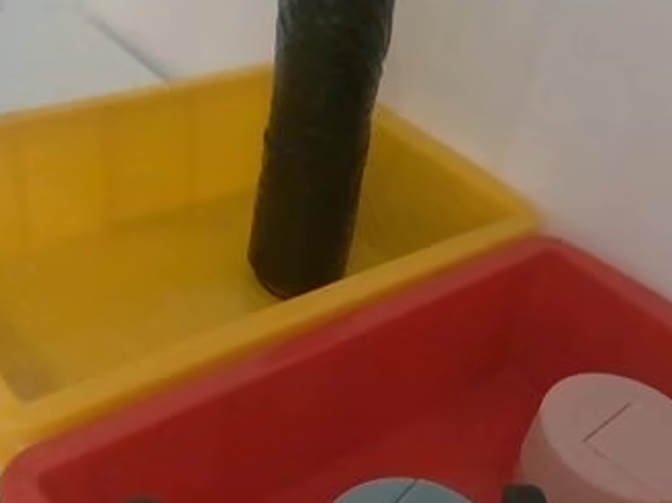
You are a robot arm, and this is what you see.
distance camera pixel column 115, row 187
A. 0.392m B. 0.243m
A
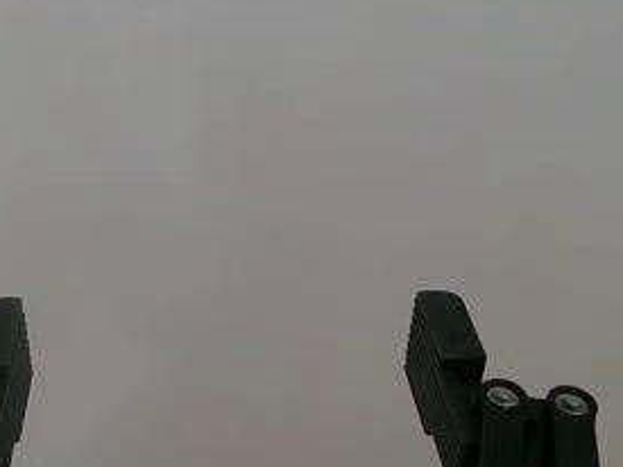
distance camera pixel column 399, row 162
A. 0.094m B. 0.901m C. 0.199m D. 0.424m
D
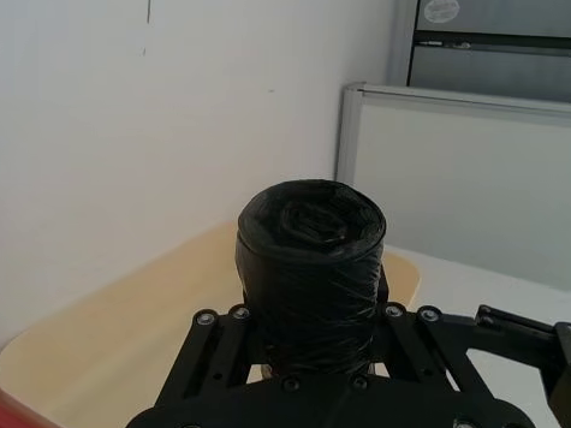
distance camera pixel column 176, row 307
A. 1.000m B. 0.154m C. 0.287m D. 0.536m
D
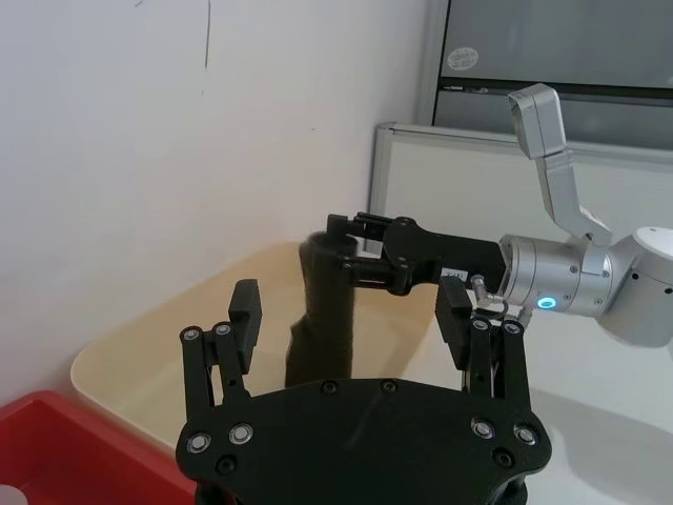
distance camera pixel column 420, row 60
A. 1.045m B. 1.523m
A
